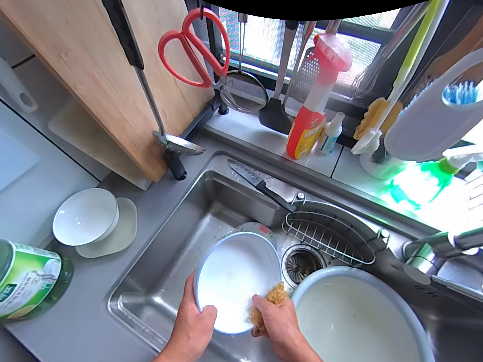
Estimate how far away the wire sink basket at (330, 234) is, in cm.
56.8
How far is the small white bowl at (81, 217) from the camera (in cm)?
47.5
